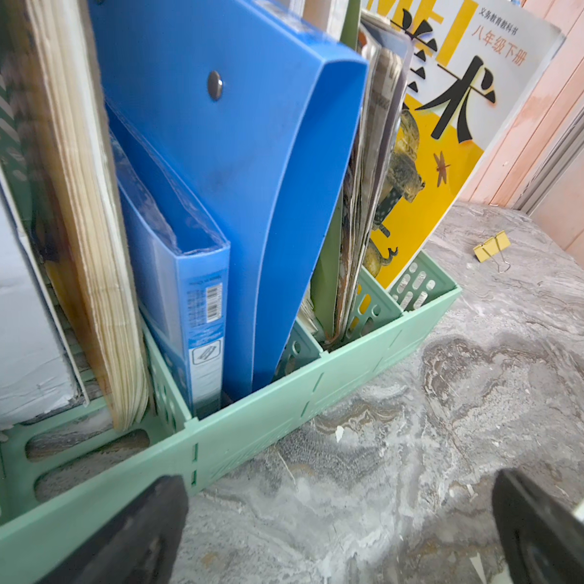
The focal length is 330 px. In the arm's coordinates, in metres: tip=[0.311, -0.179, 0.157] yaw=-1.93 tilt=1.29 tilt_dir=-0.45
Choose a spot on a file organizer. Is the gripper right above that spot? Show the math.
File organizer: at (255, 144)
Going straight down, the gripper lands at: (263, 574)
Gap right in the picture ≈ -0.044 m
Gap up in the picture ≈ 0.072 m
Picture right, in the arm's axes = (cos(yaw), sin(yaw)) = (cos(-1.93), sin(-1.93)) = (-0.352, -0.936)
Picture up, in the arm's axes = (-sin(yaw), cos(yaw)) = (0.936, -0.352)
Move = gap right × picture right + gap up × picture up = -0.044 × (-0.352, -0.936) + 0.072 × (0.936, -0.352) = (0.083, 0.016) m
New position = tip + move = (0.311, -0.179) + (0.083, 0.016) = (0.394, -0.163) m
Length of the move = √(0.083² + 0.016²) = 0.085 m
Lined up (within 0.02 m)? 0.085 ≥ 0.02, so no
